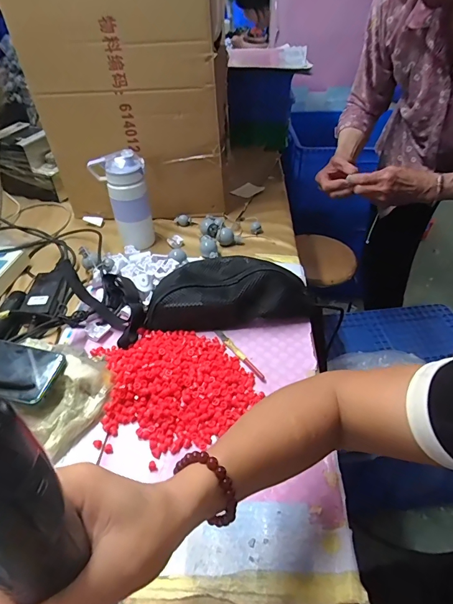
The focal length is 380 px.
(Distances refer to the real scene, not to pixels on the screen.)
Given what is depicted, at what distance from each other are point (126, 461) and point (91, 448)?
44 millimetres

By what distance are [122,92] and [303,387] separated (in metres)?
0.704

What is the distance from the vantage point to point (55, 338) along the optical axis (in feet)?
1.994

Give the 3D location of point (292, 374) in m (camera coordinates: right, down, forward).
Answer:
(0.096, 0.105, 0.547)

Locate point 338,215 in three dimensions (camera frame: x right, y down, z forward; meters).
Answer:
(0.490, -0.377, 1.639)

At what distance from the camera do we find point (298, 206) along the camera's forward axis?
1.660 metres

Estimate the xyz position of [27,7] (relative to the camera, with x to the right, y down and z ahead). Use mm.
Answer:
(-371, -550, 702)

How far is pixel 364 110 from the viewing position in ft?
3.253

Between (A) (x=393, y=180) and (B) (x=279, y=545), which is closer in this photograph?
(B) (x=279, y=545)

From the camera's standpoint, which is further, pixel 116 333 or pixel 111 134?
pixel 111 134

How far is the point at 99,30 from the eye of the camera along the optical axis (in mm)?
714

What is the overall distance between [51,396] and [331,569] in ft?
1.204

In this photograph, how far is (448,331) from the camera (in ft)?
4.097

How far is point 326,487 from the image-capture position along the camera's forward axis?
0.430m

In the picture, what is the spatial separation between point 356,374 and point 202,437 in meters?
0.210

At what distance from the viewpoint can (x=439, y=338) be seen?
1.230 m

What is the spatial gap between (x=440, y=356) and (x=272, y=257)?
756 millimetres

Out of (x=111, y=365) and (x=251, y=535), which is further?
(x=111, y=365)

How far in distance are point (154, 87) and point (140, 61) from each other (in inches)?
1.99

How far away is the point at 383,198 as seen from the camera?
0.767m

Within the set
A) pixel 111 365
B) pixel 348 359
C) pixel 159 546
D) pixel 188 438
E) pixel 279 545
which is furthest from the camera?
pixel 348 359

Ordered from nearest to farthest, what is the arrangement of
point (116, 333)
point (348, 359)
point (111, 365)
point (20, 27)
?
1. point (111, 365)
2. point (116, 333)
3. point (20, 27)
4. point (348, 359)

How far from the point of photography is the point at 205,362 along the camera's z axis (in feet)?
1.766
